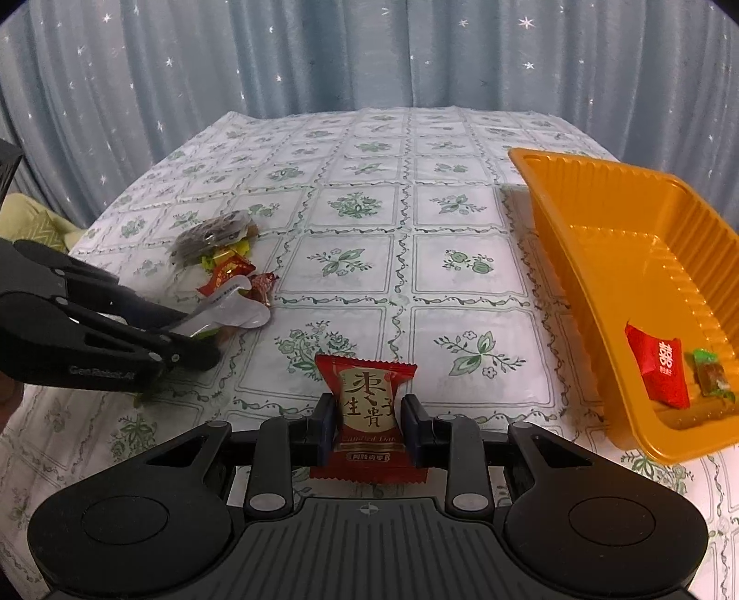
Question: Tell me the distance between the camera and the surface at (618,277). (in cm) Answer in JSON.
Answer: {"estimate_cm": 23.2}

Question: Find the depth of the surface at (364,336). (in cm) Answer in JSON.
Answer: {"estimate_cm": 21.5}

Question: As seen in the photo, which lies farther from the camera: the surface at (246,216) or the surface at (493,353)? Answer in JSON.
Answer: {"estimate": "surface at (246,216)"}

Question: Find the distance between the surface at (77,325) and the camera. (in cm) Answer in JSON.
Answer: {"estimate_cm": 11.0}

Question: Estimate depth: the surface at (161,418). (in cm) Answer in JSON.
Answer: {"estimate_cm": 17.9}

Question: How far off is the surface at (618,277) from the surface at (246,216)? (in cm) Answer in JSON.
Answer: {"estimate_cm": 32.7}

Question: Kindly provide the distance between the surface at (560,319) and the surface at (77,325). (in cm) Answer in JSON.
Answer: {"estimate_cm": 27.2}

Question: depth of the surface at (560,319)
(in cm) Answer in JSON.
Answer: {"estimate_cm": 20.9}

